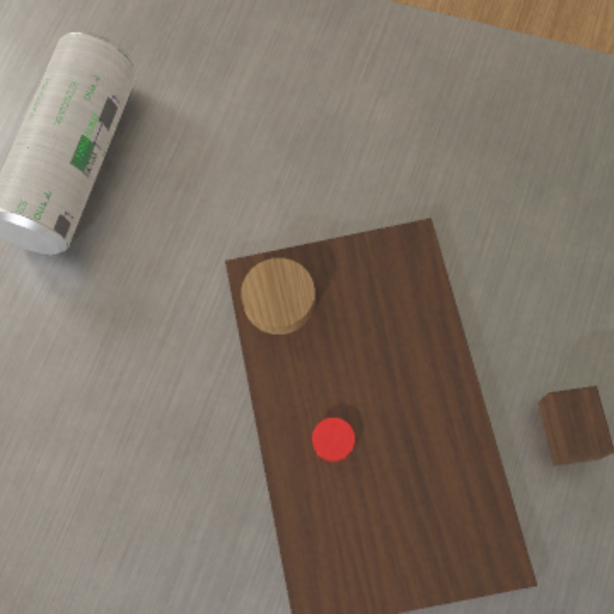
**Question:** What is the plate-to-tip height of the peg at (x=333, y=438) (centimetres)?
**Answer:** 0.6cm

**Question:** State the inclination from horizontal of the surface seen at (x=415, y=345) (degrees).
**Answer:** 0°

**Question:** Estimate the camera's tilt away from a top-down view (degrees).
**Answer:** 19°

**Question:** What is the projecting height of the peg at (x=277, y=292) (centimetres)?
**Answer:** 1.4cm

